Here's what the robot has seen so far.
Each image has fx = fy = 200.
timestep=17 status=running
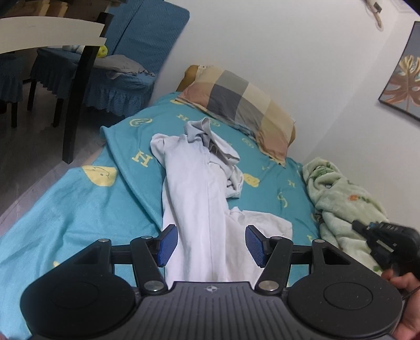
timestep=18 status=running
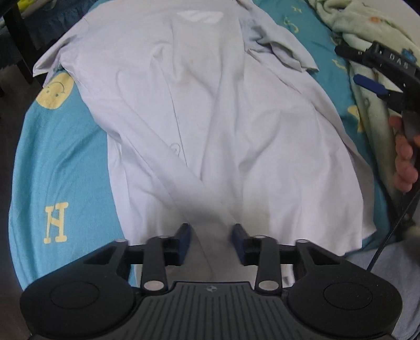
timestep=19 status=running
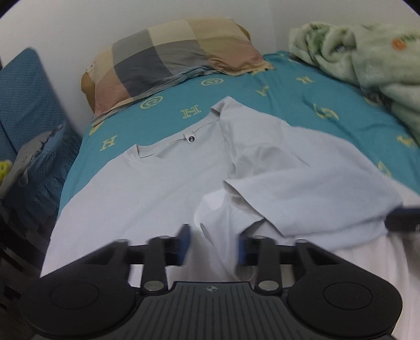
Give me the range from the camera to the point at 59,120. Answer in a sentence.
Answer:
The depth is 73.5 cm.
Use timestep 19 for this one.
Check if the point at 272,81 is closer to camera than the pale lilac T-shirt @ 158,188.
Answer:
nope
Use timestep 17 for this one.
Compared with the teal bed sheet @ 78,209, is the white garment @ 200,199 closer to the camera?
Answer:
nope
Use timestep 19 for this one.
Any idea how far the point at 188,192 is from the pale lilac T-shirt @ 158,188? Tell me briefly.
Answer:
4.6 cm
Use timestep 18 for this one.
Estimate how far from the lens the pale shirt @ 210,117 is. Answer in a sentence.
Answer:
That's 22.4 cm.
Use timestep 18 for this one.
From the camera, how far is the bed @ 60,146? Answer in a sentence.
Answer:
Its depth is about 18.9 cm.
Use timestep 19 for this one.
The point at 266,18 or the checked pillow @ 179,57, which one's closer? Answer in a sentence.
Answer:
The nearer one is the checked pillow @ 179,57.
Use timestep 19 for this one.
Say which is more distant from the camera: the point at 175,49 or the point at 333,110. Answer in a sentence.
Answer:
The point at 175,49 lies farther out.
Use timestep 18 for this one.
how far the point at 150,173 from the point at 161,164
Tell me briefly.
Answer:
Around 1.3 cm.
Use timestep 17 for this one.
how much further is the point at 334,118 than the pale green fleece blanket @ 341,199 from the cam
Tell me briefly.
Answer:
by 67.5 cm
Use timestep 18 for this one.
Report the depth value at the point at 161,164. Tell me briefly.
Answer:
17.2 cm, roughly.
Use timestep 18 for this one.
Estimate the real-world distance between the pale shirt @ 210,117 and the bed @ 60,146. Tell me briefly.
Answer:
~19.3 cm
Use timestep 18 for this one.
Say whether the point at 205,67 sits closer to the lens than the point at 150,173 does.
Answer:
nope
